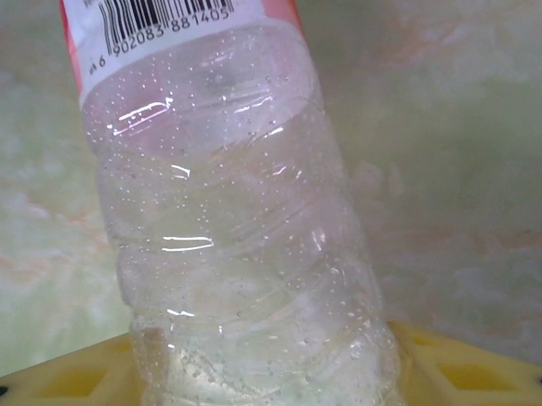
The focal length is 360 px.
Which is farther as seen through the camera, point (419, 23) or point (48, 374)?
point (419, 23)

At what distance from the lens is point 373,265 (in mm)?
162

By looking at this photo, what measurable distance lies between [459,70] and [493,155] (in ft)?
0.14

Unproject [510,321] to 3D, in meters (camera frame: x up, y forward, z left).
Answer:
(-0.047, 0.142, -0.094)

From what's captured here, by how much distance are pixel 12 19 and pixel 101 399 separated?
1.104ft

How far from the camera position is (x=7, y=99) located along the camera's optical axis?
267 mm

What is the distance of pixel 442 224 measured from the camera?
156mm

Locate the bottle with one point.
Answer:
(234,258)

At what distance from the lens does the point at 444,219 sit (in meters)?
0.16

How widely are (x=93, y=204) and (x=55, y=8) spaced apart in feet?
0.53

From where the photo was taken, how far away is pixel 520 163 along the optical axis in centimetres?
15.0

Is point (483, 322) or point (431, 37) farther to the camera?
point (431, 37)

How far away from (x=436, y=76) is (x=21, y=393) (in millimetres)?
184

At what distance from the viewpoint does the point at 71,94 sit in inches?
9.67

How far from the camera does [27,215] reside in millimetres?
240

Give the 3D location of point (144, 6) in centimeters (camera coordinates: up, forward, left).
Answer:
(4.5, 8.2, 2.9)

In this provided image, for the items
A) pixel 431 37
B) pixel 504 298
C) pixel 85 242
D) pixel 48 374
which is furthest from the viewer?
pixel 85 242

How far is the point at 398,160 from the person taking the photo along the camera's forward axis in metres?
0.17
